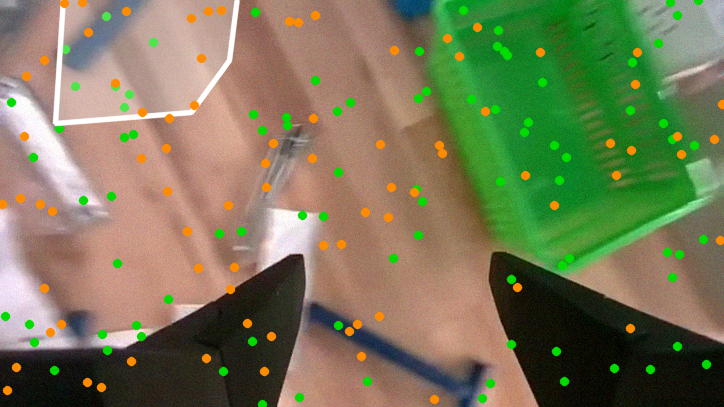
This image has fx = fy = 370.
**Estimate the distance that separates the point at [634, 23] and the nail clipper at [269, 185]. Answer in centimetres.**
22

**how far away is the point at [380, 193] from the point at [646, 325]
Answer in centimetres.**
17

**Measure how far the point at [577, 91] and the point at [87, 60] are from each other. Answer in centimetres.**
29

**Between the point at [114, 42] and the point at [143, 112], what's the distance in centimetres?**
4

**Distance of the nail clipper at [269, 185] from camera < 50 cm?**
Yes.

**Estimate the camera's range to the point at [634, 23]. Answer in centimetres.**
20

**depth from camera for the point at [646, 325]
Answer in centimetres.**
6

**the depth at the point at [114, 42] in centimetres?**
20

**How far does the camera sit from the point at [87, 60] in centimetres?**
20

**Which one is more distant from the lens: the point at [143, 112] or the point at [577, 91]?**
point at [577, 91]

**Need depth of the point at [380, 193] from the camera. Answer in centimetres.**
22

